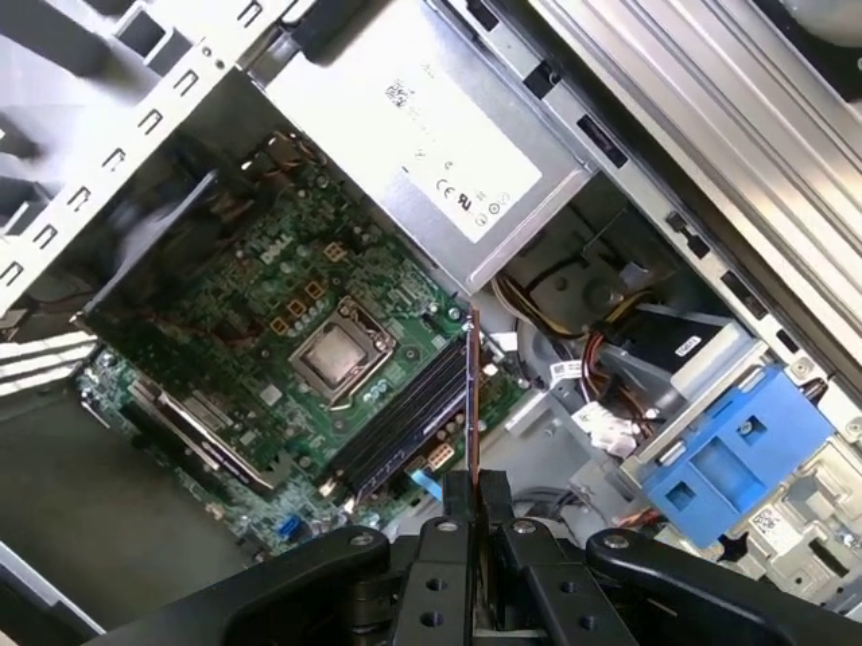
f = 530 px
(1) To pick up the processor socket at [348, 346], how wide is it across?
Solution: ~6.7 centimeters
